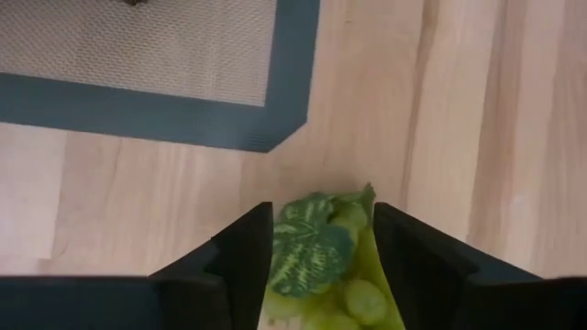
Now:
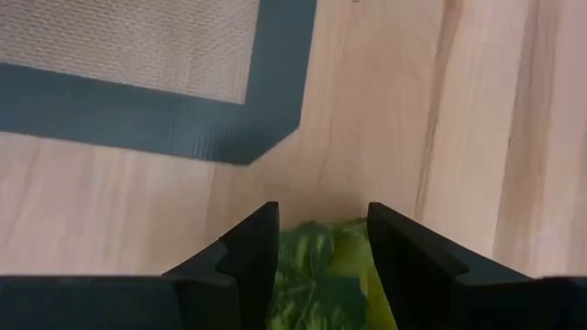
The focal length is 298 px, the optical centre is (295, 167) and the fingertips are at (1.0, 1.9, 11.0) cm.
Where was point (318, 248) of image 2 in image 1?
[320, 209]
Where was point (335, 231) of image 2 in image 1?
[334, 199]
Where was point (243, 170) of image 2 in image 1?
[264, 156]
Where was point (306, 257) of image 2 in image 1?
[312, 215]
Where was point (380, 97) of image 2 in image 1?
[370, 97]
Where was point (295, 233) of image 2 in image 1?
[305, 200]
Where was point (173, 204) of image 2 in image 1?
[214, 182]
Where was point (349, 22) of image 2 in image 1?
[344, 38]
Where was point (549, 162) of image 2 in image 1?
[518, 143]
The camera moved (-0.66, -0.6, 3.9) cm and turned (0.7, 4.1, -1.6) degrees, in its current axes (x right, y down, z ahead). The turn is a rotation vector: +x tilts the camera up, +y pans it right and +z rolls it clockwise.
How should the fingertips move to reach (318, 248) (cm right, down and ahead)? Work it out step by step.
Match in image 1: (320, 209)
Lens distortion: small
Corrected for the turn = (320, 209) rotated by (-0.7, -4.1, 1.6) degrees = (297, 213)
Shift in y = 213 - 248 = -35 px
Pixels from centre = 213 - 167 = 46 px
Depth = (focal length × move down - pixels from centre × move ahead) / shift = (298 × (-0.6) - 46 × 3.9) / (-35) = (-178.8 - 179.4) / (-35) = -358.2 / (-35) = 10.2 cm
Right of the camera = (x - centre x) × depth / focal length = (318 - 295) × 10.2 / 298 = 0.8 cm
Down from the camera = (y - centre y) × depth / focal length = (248 - 167) × 10.2 / 298 = 2.8 cm
Offset = (right, down, depth) - fingertips = (0.8, 2.8, 10.2) - (1.0, 1.9, 11.0) = (-0.2, 0.9, -0.8) cm
Is that point where the fingertips would close? yes
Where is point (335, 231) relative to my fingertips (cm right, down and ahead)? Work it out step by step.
Match in image 1: (334, 199)
Lens distortion: small
Corrected for the turn = (334, 199) rotated by (-0.7, -4.1, 1.6) degrees = (312, 203)
Shift in y = 203 - 231 = -28 px
Pixels from centre = 203 - 167 = 36 px
Depth = (focal length × move down - pixels from centre × move ahead) / shift = (298 × (-0.6) - 36 × 3.9) / (-28) = (-178.8 - 140.4) / (-28) = -319.2 / (-28) = 11.4 cm
Right of the camera = (x - centre x) × depth / focal length = (335 - 295) × 11.4 / 298 = 1.5 cm
Down from the camera = (y - centre y) × depth / focal length = (231 - 167) × 11.4 / 298 = 2.4 cm
Offset = (right, down, depth) - fingertips = (1.5, 2.4, 11.4) - (1.0, 1.9, 11.0) = (0.5, 0.5, 0.4) cm
Is that point where the fingertips would close? yes
